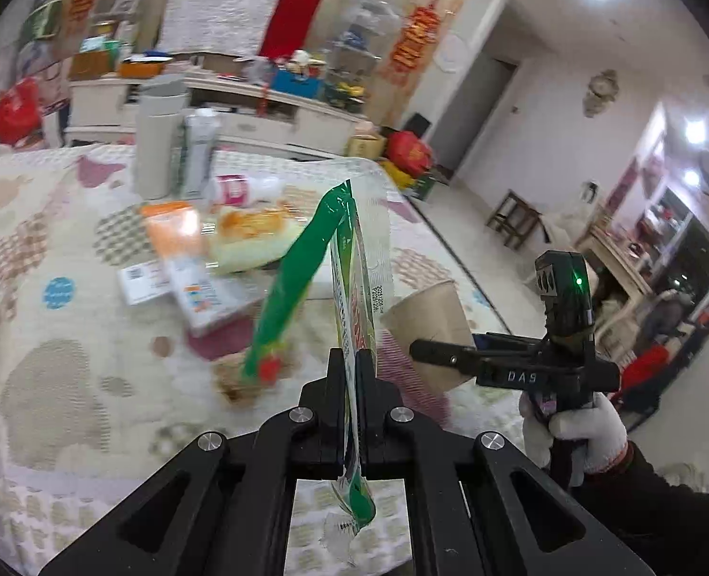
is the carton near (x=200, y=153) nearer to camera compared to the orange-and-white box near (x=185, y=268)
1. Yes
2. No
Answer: 2
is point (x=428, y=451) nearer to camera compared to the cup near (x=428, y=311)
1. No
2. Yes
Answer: 2
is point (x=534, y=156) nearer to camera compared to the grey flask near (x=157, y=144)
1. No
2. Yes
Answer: 1
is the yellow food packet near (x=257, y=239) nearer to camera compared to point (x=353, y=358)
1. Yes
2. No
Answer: 2
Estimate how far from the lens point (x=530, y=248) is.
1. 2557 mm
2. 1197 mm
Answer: 1
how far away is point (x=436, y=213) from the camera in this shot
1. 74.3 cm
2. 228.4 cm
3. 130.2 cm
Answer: 2
